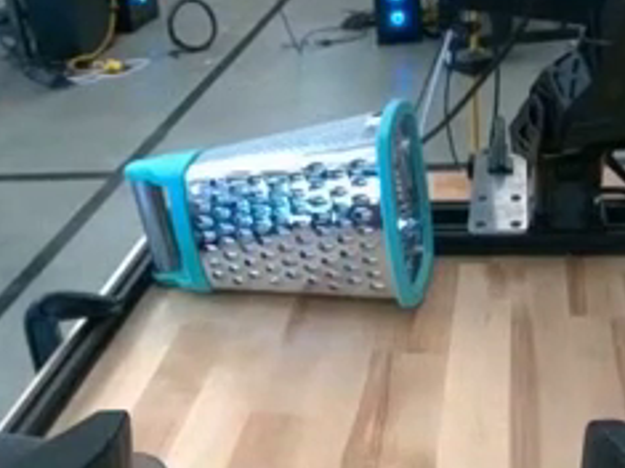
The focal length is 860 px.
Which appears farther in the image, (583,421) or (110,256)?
(110,256)

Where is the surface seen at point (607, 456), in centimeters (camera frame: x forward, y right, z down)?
(10.1, 3.5, 2.6)

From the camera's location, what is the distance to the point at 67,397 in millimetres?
628

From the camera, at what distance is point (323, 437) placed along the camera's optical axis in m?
0.56

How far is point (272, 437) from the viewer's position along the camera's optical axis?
57.0cm

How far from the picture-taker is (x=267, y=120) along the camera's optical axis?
3675 millimetres

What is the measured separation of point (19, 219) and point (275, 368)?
8.537 feet

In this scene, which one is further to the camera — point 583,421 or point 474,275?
point 474,275

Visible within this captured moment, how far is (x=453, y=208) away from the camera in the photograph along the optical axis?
0.81m

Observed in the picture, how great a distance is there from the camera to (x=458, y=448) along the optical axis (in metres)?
0.54

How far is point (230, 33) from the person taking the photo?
4913 millimetres

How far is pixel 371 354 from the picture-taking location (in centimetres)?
64.1

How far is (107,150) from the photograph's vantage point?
11.593ft

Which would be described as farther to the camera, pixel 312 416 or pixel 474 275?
pixel 474 275

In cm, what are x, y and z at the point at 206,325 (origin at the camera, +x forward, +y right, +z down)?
(70.2, -8.8, 7.6)

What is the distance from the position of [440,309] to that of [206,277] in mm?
198

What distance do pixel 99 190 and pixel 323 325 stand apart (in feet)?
8.71

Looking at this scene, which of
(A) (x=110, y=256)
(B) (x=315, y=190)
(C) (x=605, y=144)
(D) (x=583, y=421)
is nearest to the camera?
(D) (x=583, y=421)

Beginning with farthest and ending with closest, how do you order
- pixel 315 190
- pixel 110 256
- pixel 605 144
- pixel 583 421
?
1. pixel 110 256
2. pixel 605 144
3. pixel 315 190
4. pixel 583 421

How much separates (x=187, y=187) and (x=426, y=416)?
0.27m

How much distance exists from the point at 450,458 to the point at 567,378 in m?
0.12

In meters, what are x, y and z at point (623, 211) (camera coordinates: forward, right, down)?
(0.770, 0.272, -0.018)

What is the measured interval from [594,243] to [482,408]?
0.23 meters
